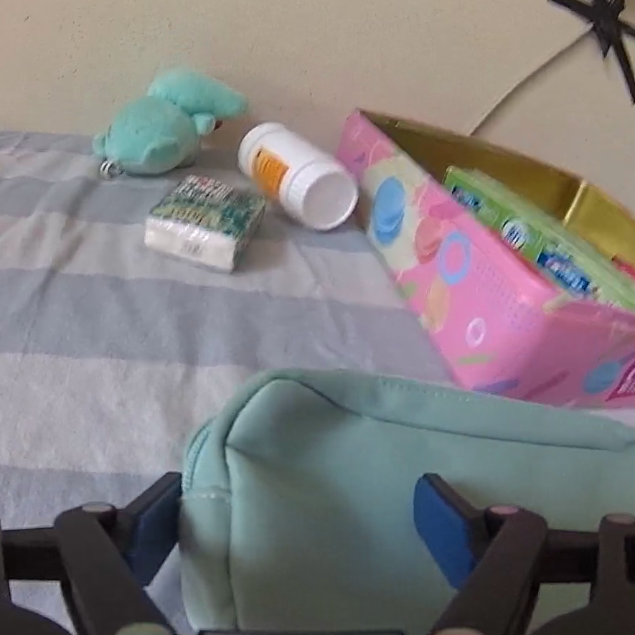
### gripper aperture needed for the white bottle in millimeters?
46

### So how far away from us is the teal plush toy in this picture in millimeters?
345

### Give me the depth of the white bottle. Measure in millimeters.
337

